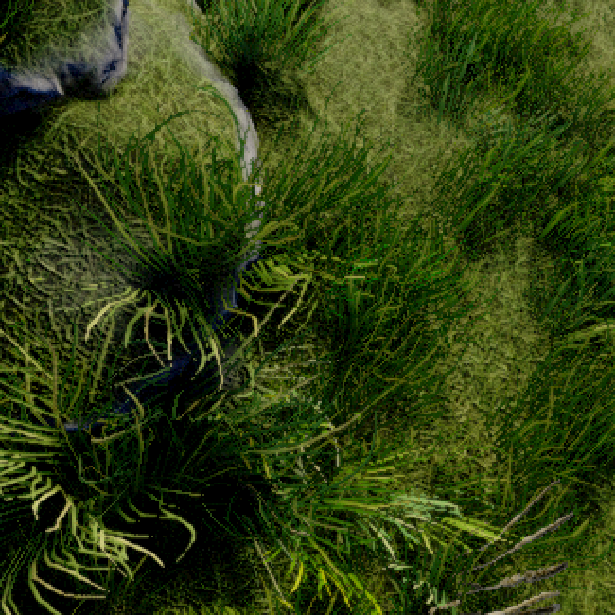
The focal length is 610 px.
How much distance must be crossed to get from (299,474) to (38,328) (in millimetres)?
1246

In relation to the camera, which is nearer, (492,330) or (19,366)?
(19,366)

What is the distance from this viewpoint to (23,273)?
2531mm

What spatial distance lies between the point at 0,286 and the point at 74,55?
3.55ft

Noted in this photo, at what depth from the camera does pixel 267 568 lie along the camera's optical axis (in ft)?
8.54

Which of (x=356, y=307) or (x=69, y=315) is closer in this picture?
(x=69, y=315)

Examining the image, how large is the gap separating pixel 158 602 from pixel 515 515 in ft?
5.02

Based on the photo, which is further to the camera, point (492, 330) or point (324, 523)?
point (492, 330)

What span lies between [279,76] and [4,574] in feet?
10.0

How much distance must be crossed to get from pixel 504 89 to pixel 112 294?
3.46 metres

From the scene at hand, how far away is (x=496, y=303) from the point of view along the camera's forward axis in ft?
11.7

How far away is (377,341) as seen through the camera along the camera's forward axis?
3220 millimetres

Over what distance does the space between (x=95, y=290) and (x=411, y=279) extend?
5.32 feet

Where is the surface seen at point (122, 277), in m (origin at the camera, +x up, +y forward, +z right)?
(0.15, 2.66, -0.80)

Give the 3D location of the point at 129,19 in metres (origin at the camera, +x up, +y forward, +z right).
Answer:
(1.54, 3.09, -0.95)

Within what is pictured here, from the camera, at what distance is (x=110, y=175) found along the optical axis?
2671mm

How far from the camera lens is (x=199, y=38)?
12.3ft

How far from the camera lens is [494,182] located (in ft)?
13.2

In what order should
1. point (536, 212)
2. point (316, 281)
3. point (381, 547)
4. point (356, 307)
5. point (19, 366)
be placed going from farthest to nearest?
point (536, 212) → point (316, 281) → point (356, 307) → point (381, 547) → point (19, 366)

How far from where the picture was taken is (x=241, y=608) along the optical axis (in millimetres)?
2558

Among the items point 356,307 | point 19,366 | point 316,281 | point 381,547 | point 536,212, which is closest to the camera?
point 19,366

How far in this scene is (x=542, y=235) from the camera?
12.5ft

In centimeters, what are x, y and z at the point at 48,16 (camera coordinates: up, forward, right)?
(132, 261, -116)
